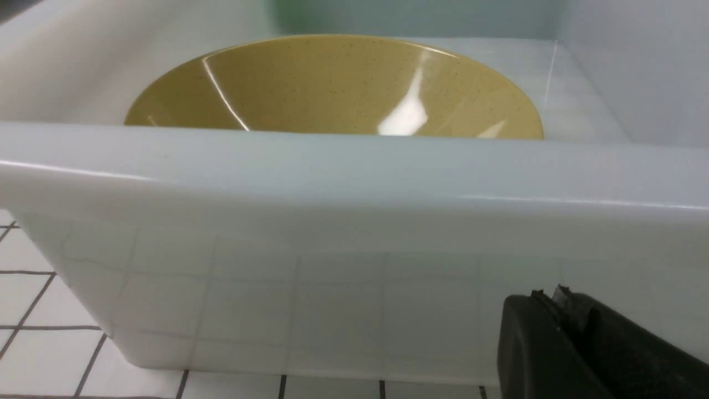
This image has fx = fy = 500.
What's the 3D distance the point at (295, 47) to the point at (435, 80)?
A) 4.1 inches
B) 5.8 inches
A
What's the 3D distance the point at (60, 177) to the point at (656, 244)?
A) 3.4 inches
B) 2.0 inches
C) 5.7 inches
C
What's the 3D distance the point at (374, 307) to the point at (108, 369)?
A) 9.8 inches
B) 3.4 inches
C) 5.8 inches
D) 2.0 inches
C
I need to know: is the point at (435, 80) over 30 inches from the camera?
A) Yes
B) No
B
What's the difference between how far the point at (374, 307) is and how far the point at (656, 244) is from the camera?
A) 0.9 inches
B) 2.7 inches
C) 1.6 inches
B
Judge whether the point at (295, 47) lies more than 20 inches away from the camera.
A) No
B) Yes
A
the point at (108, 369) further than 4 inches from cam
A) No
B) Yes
B
